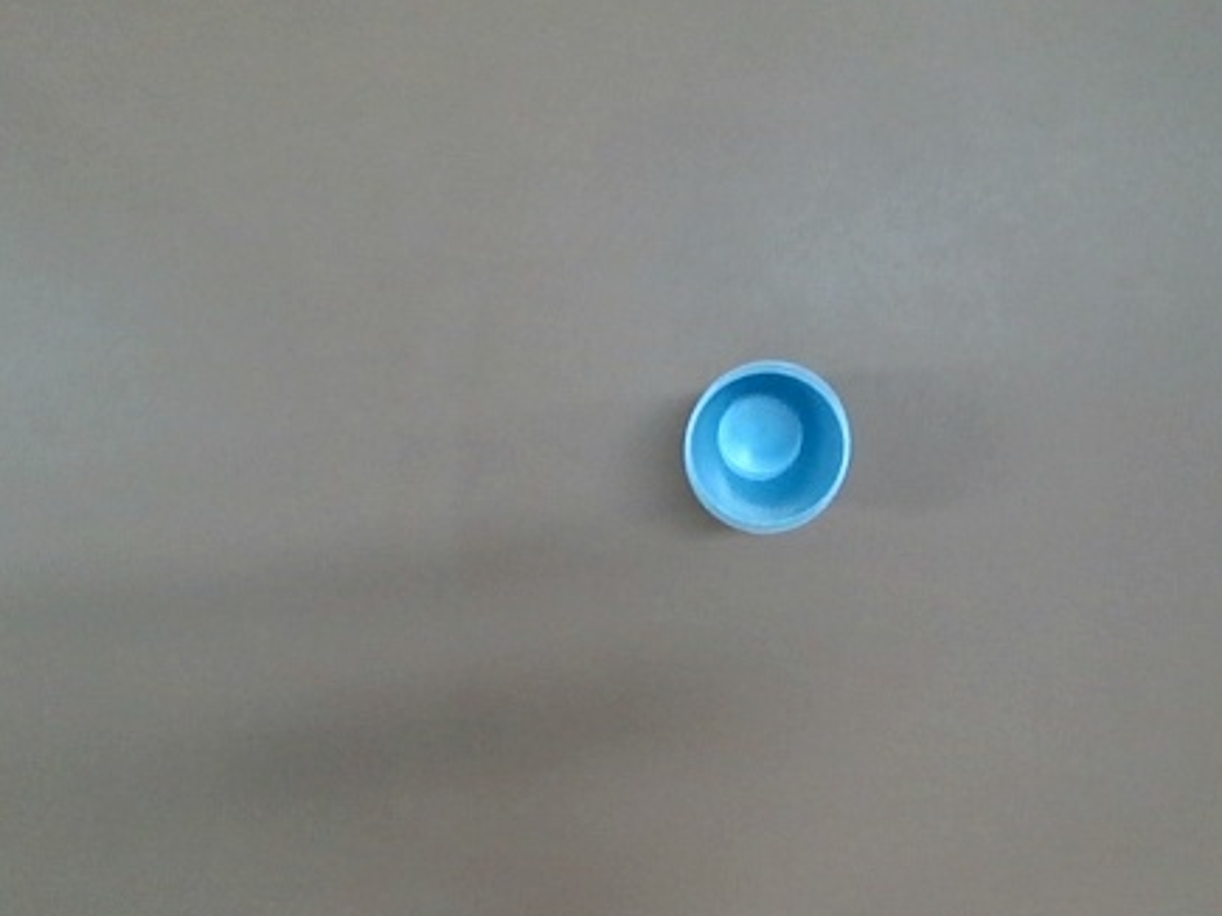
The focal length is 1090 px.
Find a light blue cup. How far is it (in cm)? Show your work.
Location: (771, 425)
Endpoints: (768, 361), (768, 532)
Size in the image = 532 - 361 = 171 px
True size ~ 9.0 cm
Distance from the camera = focal length * true size / size in the image = 1090 * 9.0 / 171 = 57.4 cm
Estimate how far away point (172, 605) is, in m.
0.659
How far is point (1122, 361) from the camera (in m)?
0.606
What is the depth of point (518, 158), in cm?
60.2
